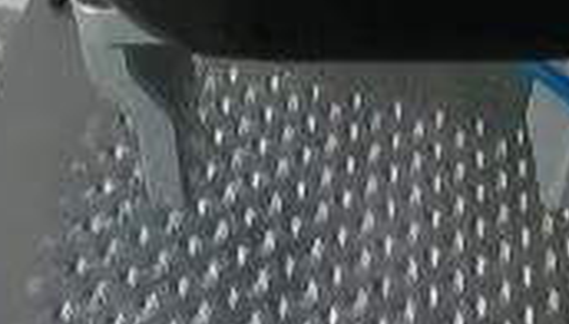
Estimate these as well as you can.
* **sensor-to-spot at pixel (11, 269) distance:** 388 mm
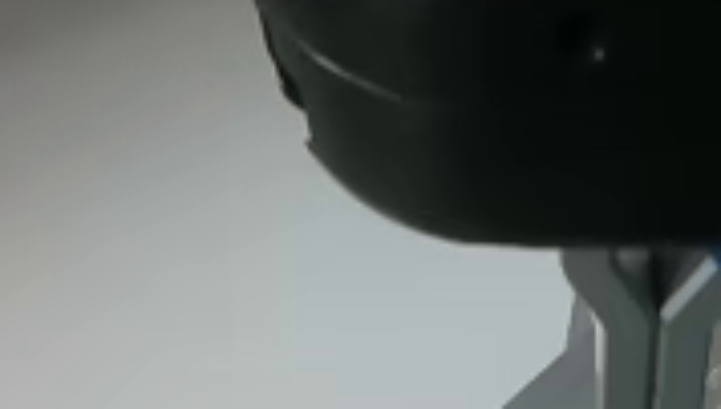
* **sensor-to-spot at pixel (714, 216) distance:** 85 mm
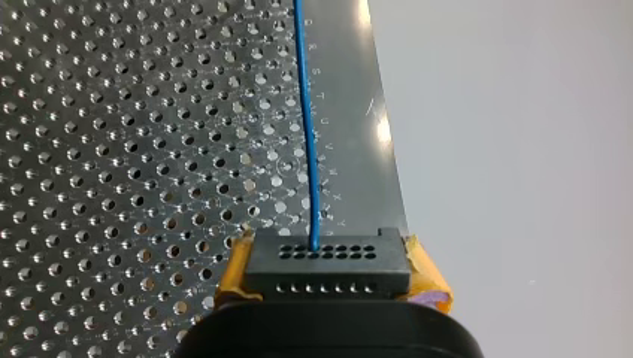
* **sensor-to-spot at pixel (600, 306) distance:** 371 mm
